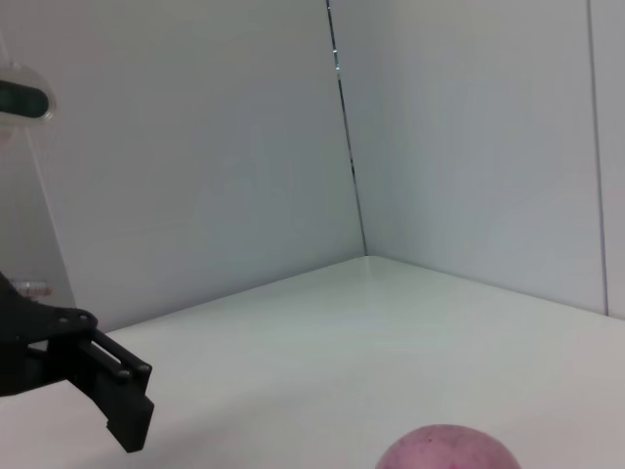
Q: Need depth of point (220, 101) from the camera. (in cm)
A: 77.8
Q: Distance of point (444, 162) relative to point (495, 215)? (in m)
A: 0.093
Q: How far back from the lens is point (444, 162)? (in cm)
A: 67.0
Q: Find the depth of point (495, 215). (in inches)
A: 24.1
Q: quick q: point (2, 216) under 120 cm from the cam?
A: Yes
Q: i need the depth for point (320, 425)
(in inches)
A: 16.7
